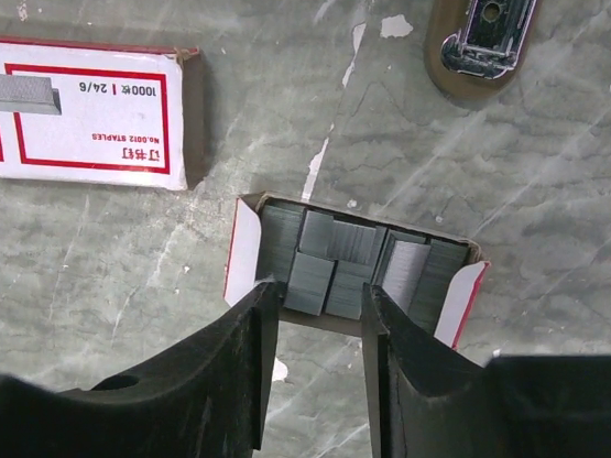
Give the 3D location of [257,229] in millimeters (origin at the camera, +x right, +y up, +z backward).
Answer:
(-14, 0, -142)

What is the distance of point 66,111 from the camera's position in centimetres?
13.4

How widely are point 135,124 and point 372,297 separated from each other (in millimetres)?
80

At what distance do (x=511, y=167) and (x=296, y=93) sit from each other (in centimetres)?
7.1

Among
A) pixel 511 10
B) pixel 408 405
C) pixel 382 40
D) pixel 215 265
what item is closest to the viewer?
pixel 408 405

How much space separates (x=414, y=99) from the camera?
0.142m

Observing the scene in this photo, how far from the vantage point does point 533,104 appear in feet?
0.458

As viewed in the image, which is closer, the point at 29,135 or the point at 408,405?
the point at 408,405

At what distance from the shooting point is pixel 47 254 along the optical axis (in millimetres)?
168

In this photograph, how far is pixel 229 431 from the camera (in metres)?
0.096

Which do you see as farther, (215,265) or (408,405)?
(215,265)

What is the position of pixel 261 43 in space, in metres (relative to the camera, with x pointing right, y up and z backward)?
(-0.013, 0.053, -0.139)

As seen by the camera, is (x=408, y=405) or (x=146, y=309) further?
(x=146, y=309)

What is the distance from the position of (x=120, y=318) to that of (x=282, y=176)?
80mm

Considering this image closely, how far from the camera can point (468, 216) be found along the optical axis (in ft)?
0.503

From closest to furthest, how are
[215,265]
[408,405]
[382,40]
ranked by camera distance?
[408,405], [382,40], [215,265]

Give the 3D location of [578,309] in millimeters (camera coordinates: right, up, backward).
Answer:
(97, -29, -163)

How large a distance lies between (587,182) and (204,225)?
0.125 metres

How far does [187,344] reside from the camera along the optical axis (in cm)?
9.9

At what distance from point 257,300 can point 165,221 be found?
4.8cm

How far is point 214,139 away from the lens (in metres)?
0.150

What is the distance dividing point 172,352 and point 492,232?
0.358 feet

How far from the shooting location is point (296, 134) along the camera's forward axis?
14.8 centimetres
